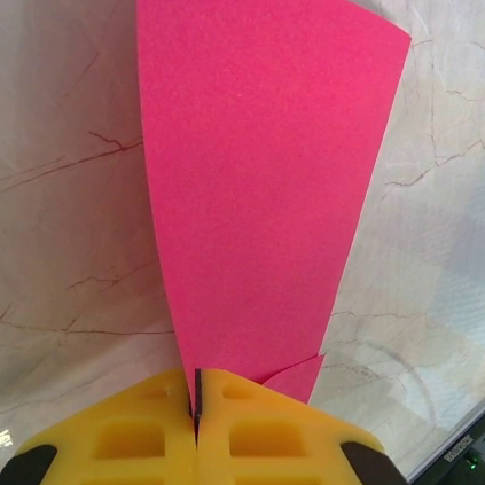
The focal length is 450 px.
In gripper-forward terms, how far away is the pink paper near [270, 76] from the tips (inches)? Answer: 1.5 inches
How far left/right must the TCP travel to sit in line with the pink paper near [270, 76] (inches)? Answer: 0.7 inches right
